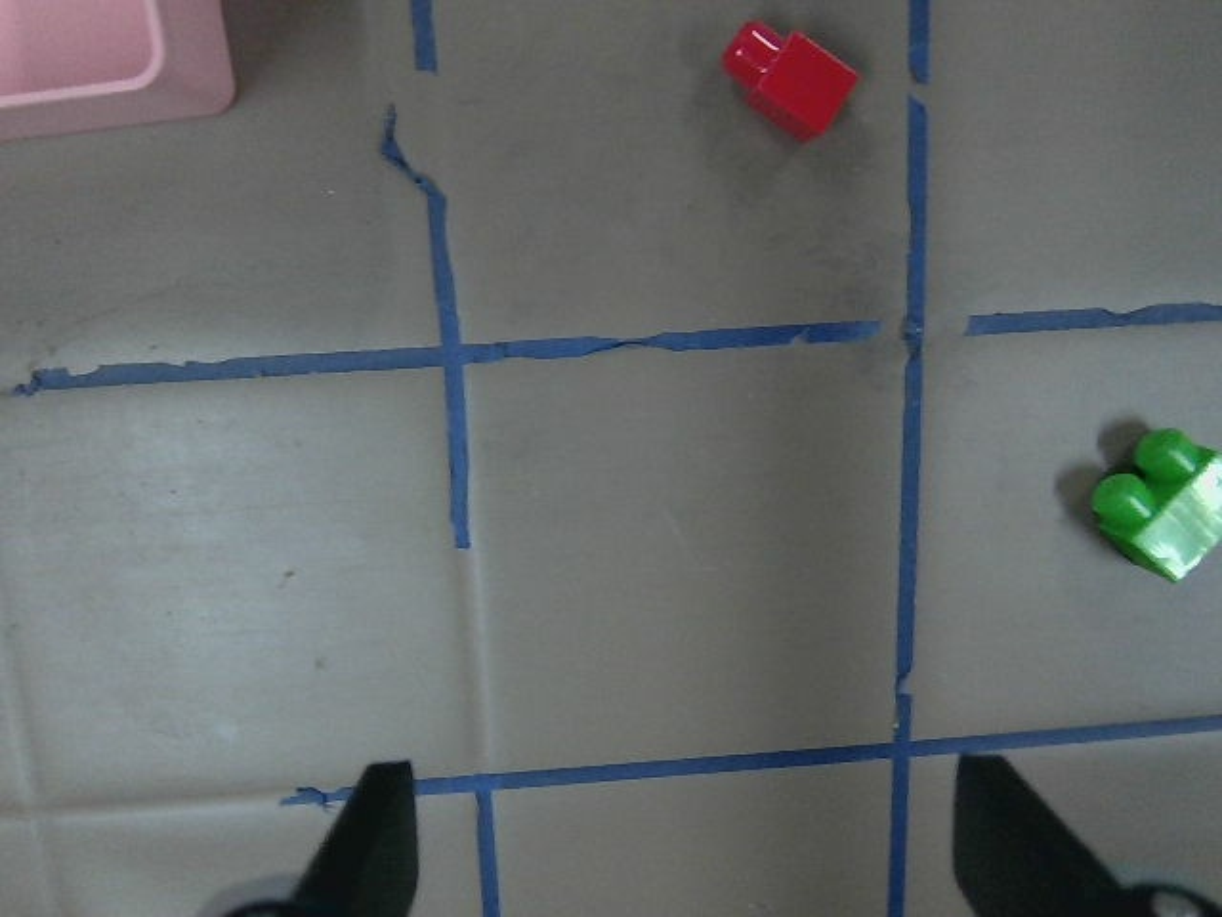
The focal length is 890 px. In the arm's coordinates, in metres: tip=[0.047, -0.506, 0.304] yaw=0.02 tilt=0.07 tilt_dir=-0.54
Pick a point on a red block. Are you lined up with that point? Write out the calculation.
Red block: pixel (799, 85)
Going straight down, the gripper lands at: (608, 490)
Offset right in the image ≈ 0.089 m
Offset up in the image ≈ 0.190 m
Image right, in the arm's axes = (cos(yaw), sin(yaw)) = (cos(0.02), sin(0.02)) = (1.000, 0.020)
Image up, in the arm's axes = (-sin(yaw), cos(yaw)) = (-0.020, 1.000)
Move = offset right × image right + offset up × image up = 0.089 × (1.000, 0.020) + 0.190 × (-0.020, 1.000) = (0.085, 0.192) m
Target = tip + move = (0.047, -0.506) + (0.085, 0.192) = (0.132, -0.314) m
Length of the move = √(0.085² + 0.192²) = 0.210 m
Lined up (within 0.02 m)? 0.210 ≥ 0.02, so no
